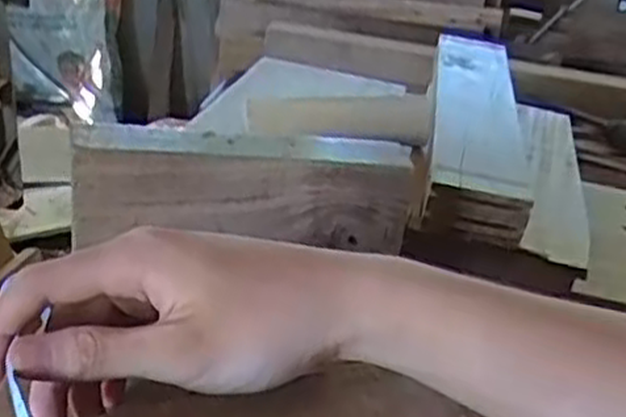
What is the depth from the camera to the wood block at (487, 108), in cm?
59.6
